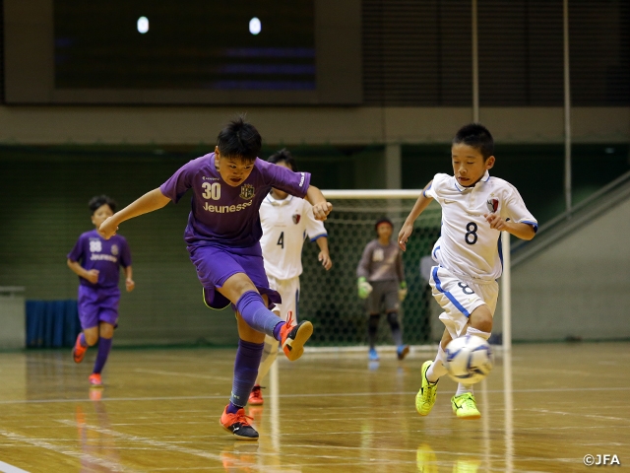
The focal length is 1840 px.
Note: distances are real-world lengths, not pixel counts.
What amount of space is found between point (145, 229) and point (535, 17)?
929 cm

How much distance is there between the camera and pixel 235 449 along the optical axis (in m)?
9.31

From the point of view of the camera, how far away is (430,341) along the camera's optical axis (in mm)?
32406

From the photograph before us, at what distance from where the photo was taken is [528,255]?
35.3m

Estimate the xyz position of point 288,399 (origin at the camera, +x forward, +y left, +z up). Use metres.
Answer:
(14.92, 0.21, -1.32)

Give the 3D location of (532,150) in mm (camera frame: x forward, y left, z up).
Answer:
(40687, -4799, 1904)

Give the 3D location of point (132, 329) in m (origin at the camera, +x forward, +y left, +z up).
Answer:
(38.22, 3.79, -1.93)

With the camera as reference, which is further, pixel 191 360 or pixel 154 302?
pixel 154 302

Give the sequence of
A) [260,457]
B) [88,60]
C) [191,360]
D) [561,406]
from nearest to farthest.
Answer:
[260,457] < [561,406] < [191,360] < [88,60]

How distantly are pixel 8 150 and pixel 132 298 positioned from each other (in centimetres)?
601

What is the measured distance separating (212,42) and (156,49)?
1.07 metres

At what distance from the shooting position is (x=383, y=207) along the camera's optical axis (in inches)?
1409

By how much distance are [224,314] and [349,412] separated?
2630 cm

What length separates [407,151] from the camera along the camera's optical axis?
3881 cm

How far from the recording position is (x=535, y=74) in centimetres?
3700

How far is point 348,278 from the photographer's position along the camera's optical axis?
116 feet

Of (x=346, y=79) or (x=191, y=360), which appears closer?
(x=191, y=360)

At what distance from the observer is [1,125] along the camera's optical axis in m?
33.1

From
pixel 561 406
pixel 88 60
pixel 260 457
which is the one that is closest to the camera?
pixel 260 457

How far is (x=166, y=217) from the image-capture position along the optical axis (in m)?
39.1

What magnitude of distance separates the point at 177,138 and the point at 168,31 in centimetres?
209

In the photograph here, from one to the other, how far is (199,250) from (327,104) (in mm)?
24570

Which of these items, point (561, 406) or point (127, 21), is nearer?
point (561, 406)
